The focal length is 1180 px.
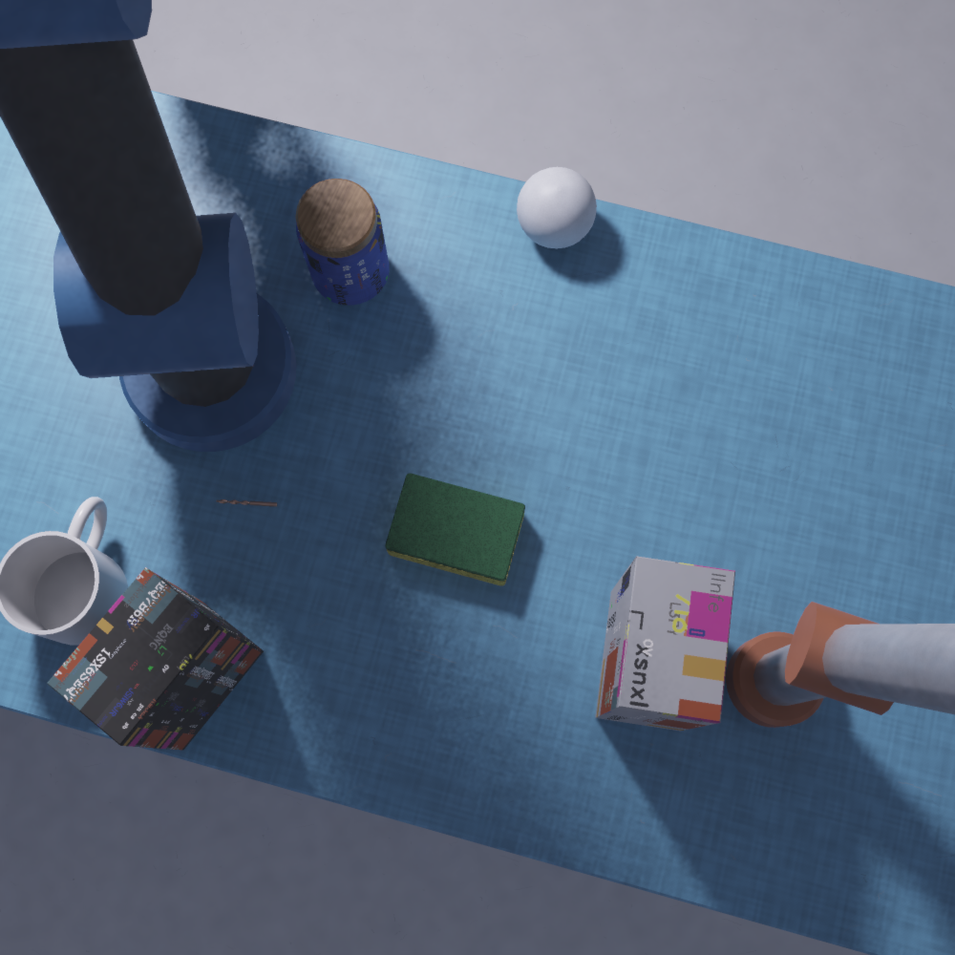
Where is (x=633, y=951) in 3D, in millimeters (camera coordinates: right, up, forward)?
(199, -603, 1496)

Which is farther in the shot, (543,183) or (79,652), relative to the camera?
(543,183)

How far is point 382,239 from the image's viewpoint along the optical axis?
938 millimetres

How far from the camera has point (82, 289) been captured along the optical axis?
2.546 feet

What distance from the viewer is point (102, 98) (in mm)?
624

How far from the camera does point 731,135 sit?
177.5cm

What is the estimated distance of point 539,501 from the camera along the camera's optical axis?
3.148 feet

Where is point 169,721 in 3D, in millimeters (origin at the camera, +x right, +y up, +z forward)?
(-214, -170, 819)

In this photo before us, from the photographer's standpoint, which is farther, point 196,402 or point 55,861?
point 55,861

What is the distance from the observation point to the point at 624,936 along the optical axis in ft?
4.924

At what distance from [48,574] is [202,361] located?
256mm

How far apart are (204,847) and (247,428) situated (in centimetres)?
80.3

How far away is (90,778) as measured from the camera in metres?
1.551

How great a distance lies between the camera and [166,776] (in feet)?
5.089

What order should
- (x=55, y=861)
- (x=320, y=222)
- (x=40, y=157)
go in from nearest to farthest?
(x=40, y=157)
(x=320, y=222)
(x=55, y=861)

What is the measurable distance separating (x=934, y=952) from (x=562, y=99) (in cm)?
132.0

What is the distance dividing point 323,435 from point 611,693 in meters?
0.328
